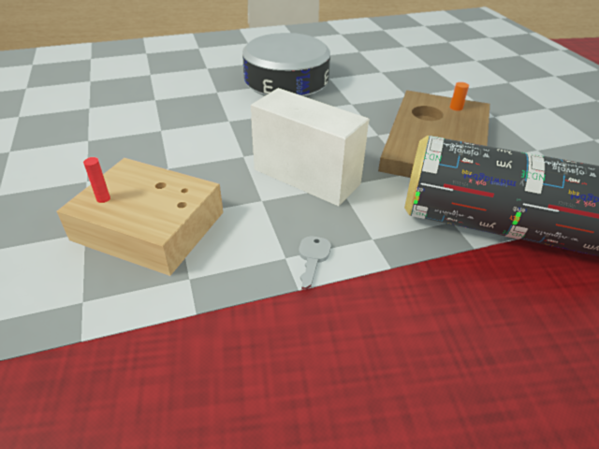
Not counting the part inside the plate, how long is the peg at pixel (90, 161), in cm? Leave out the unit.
3

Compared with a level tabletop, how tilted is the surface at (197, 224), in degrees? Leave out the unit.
90

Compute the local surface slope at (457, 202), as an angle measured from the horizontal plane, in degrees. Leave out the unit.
80

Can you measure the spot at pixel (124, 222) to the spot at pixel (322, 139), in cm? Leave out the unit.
13

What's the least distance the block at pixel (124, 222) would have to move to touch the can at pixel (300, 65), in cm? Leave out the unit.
16

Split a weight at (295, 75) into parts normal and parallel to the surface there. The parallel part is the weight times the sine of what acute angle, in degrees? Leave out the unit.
90

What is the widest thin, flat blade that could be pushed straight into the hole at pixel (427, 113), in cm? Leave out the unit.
3

